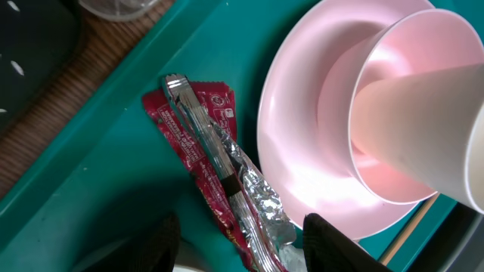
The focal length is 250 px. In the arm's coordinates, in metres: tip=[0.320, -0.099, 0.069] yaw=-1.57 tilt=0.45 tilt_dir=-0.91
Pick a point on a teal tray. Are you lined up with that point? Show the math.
Teal tray: pixel (113, 151)
Spot straight below the gripper: (211, 181)
Error right in the image ≈ -0.052 m
Error up in the image ≈ 0.015 m
Image right, in the arm's axes = (cos(yaw), sin(yaw)) = (cos(-1.57), sin(-1.57)) = (0.001, -1.000)
Image up, in the arm's axes = (-sin(yaw), cos(yaw)) = (1.000, 0.001)
Move = error right × image right + error up × image up = -0.052 × (0.001, -1.000) + 0.015 × (1.000, 0.001) = (0.015, 0.052) m
Goal = tip + move = (0.320, -0.099) + (0.015, 0.052) = (0.335, -0.047) m
Distance to move = √(0.015² + 0.052²) = 0.054 m
Lined up (within 0.02 m)? 0.054 ≥ 0.02, so no
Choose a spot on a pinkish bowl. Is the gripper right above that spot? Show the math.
Pinkish bowl: pixel (338, 107)
Spot straight below the gripper: (211, 181)
Error right in the image ≈ 0.076 m
Error up in the image ≈ 0.041 m
Image right, in the arm's axes = (cos(yaw), sin(yaw)) = (cos(-1.57), sin(-1.57)) = (0.001, -1.000)
Image up, in the arm's axes = (-sin(yaw), cos(yaw)) = (1.000, 0.001)
Move = error right × image right + error up × image up = 0.076 × (0.001, -1.000) + 0.041 × (1.000, 0.001) = (0.041, -0.076) m
Goal = tip + move = (0.320, -0.099) + (0.041, -0.076) = (0.361, -0.175) m
Distance to move = √(0.041² + (-0.076)²) = 0.086 m
Lined up (within 0.02 m)? 0.086 ≥ 0.02, so no
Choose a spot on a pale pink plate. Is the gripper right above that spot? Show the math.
Pale pink plate: pixel (302, 166)
Spot straight below the gripper: (211, 181)
Error right in the image ≈ 0.073 m
Error up in the image ≈ -0.004 m
Image right, in the arm's axes = (cos(yaw), sin(yaw)) = (cos(-1.57), sin(-1.57)) = (0.001, -1.000)
Image up, in the arm's axes = (-sin(yaw), cos(yaw)) = (1.000, 0.001)
Move = error right × image right + error up × image up = 0.073 × (0.001, -1.000) + (-0.004) × (1.000, 0.001) = (-0.004, -0.073) m
Goal = tip + move = (0.320, -0.099) + (-0.004, -0.073) = (0.316, -0.172) m
Distance to move = √((-0.004)² + (-0.073)²) = 0.073 m
Lined up (within 0.02 m)? 0.073 ≥ 0.02, so no
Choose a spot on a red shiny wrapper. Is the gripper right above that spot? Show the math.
Red shiny wrapper: pixel (204, 151)
Spot straight below the gripper: (211, 181)
Error right in the image ≈ -0.003 m
Error up in the image ≈ 0.017 m
Image right, in the arm's axes = (cos(yaw), sin(yaw)) = (cos(-1.57), sin(-1.57)) = (0.001, -1.000)
Image up, in the arm's axes = (-sin(yaw), cos(yaw)) = (1.000, 0.001)
Move = error right × image right + error up × image up = -0.003 × (0.001, -1.000) + 0.017 × (1.000, 0.001) = (0.017, 0.003) m
Goal = tip + move = (0.320, -0.099) + (0.017, 0.003) = (0.337, -0.096) m
Distance to move = √(0.017² + 0.003²) = 0.017 m
Lined up (within 0.02 m)? 0.017 < 0.02, so yes
